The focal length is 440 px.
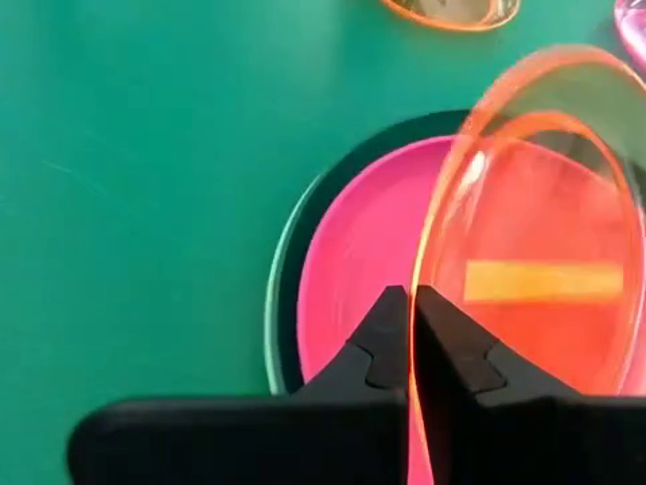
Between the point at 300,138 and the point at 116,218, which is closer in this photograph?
the point at 116,218

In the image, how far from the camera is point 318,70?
0.996 feet

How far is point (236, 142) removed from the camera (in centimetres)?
26.5

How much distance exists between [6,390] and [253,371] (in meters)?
0.098

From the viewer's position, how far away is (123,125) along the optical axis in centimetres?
25.8

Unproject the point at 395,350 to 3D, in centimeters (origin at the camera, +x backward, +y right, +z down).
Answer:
(-7.0, 1.2, 1.8)

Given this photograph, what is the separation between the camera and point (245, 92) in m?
0.284

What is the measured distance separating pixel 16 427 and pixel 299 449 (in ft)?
0.652

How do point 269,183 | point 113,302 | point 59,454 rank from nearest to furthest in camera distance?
point 59,454 < point 113,302 < point 269,183

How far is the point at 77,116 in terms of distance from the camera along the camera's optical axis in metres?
0.256

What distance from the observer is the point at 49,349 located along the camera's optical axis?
0.198 meters

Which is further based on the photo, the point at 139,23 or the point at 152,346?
the point at 139,23

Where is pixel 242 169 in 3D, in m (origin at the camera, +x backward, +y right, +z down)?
(-0.257, -0.045, -0.042)

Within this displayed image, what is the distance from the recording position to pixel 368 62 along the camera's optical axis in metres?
0.316

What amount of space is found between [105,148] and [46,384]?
124mm

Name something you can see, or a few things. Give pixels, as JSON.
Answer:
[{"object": "amber dish", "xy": [567, 231]}]

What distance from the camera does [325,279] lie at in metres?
0.196

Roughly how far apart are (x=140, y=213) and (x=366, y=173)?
0.388ft
